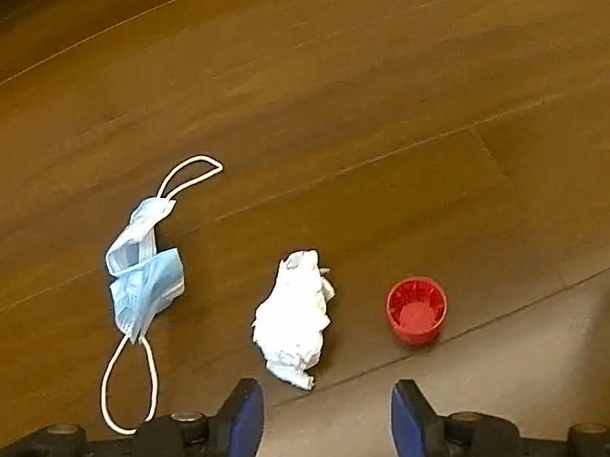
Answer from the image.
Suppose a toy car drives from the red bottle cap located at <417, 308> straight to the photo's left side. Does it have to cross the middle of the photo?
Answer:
Yes
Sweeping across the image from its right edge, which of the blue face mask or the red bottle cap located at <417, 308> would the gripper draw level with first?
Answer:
The red bottle cap
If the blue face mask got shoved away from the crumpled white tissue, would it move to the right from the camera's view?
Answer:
No
